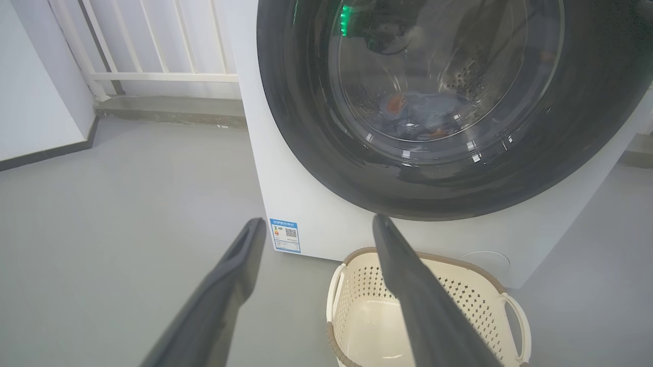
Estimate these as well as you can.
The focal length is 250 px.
Q: Compare point column 369, row 285 with point column 154, row 87: which one is closer to the camera?
A: point column 369, row 285
Q: How far away does point column 92, row 26 sit from the point where this was shot?
A: 109.6 centimetres
Q: which one closer to camera, point column 399, row 219 or point column 156, row 240?
A: point column 399, row 219
